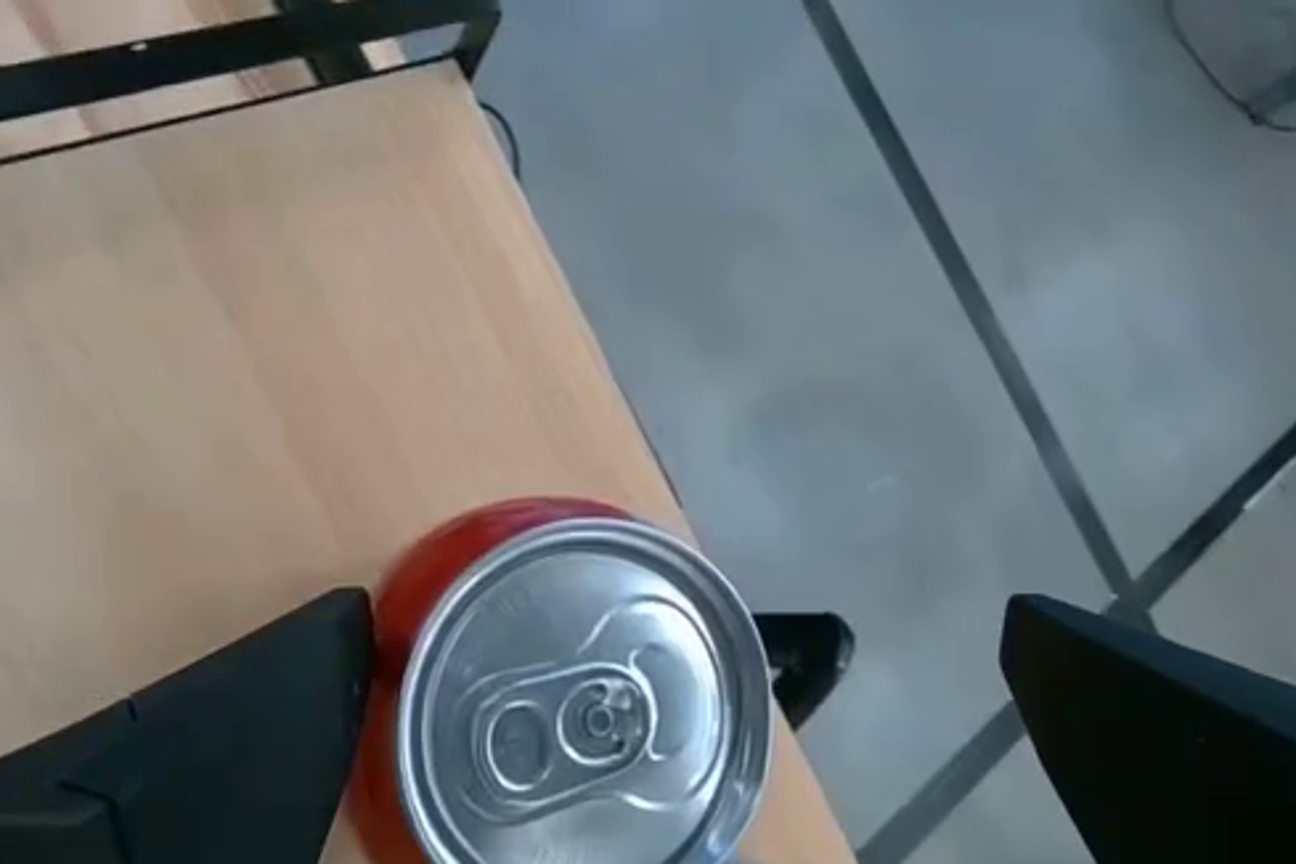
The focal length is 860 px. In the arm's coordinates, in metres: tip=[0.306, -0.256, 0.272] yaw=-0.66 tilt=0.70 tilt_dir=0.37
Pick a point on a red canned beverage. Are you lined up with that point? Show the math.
Red canned beverage: pixel (573, 730)
Spot straight below the gripper: (677, 626)
Error right in the picture ≈ -0.014 m
Error up in the picture ≈ -0.012 m
Picture right, in the arm's axes = (cos(yaw), sin(yaw)) = (cos(-0.66), sin(-0.66)) = (0.790, -0.613)
Picture up, in the arm's axes = (-sin(yaw), cos(yaw)) = (0.613, 0.790)
Move = error right * picture right + error up * picture up = -0.014 * (0.790, -0.613) + (-0.012) * (0.613, 0.790) = (-0.018, -0.001) m
Goal = tip + move = (0.306, -0.256) + (-0.018, -0.001) = (0.288, -0.257) m
Distance to move = sqrt((-0.018)^2 + (-0.001)^2) = 0.018 m
Lined up (within 0.02 m)? 0.018 < 0.02, so yes
